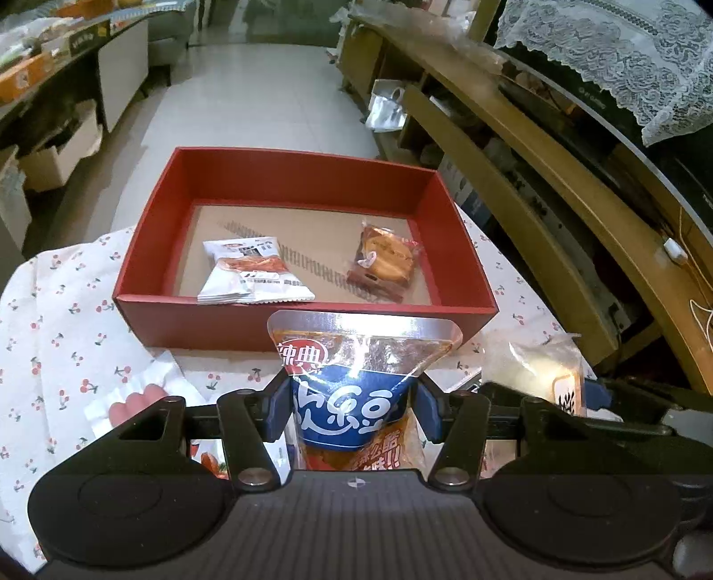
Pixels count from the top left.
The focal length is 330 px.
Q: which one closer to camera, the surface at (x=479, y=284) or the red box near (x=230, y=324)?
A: The red box near (x=230, y=324) is closest.
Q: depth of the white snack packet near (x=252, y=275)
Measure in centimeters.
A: Roughly 20.5 centimeters from the viewpoint.
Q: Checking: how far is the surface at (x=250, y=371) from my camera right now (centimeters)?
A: It's 24.9 centimeters away.
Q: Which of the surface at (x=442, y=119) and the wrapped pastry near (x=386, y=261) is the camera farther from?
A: I'd go with the surface at (x=442, y=119).
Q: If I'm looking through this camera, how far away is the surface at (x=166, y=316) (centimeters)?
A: That's 20.1 centimeters.
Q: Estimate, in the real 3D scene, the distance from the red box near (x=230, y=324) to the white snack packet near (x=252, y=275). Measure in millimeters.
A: ~41 millimeters
